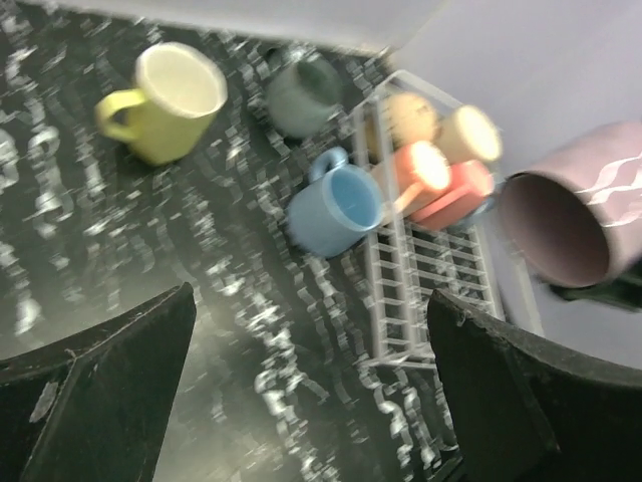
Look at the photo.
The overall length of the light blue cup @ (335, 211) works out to 132mm.
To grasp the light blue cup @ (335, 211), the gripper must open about 94mm.
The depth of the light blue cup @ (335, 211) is 469mm.
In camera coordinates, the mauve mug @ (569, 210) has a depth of 290mm.
